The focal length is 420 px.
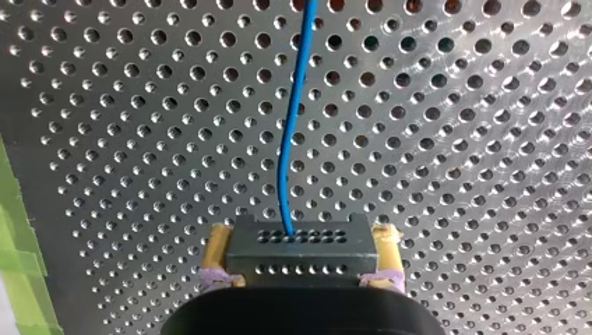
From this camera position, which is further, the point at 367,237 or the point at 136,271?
the point at 136,271

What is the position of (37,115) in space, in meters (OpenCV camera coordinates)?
(-0.169, -0.042, 0.273)

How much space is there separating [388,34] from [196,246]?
0.202 meters

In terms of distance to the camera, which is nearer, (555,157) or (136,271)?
(555,157)

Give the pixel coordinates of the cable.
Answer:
(291, 140)

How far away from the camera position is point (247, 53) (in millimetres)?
243

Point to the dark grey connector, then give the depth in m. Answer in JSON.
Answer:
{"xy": [300, 263], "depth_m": 0.110}

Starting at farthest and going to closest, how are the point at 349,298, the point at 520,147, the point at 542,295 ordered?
the point at 542,295
the point at 520,147
the point at 349,298

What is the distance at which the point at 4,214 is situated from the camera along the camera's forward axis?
0.318m

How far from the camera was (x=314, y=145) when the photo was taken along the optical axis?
0.875ft

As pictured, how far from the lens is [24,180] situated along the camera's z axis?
300 millimetres

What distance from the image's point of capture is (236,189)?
11.45 inches

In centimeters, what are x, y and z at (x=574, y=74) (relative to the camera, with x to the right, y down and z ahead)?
(15.2, -5.7, 23.1)

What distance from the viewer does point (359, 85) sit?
245 mm

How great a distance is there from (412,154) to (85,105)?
208mm

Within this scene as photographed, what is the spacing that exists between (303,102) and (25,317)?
0.328m

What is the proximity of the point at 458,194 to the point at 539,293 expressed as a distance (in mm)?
114

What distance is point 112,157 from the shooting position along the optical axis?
28.4cm

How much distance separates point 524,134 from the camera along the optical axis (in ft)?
0.826
